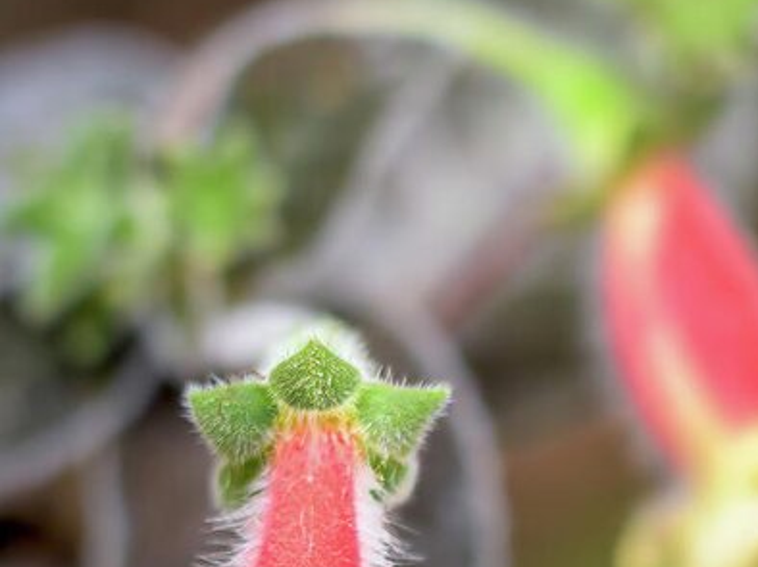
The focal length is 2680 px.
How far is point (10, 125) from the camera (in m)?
0.166
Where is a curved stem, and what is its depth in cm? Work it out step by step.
Location: (443, 24)
Edges: (208, 39), (651, 100)
Apparent size = √((651 - 208)² + (100 - 39)²) = 447 px
Actual size ≈ 2.4 cm
Depth = focal length × actual size / apparent size = 2680 × 2.4 / 447 = 14.4 cm
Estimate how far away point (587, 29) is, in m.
0.177
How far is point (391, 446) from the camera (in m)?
0.118
